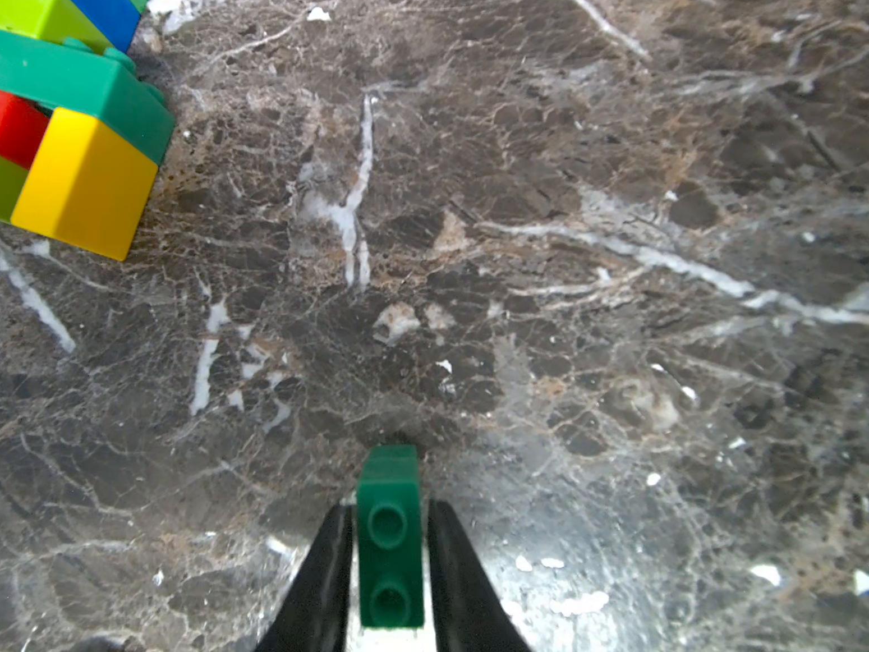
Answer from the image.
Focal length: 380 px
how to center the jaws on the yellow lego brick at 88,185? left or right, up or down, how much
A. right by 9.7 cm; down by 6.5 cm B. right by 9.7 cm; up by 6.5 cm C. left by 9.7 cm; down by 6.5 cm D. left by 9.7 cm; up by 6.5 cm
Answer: D
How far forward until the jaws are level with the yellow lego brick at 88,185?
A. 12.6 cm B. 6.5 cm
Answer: B
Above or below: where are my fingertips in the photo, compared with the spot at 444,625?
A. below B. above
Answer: B
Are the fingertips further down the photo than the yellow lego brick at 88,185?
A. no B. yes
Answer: B
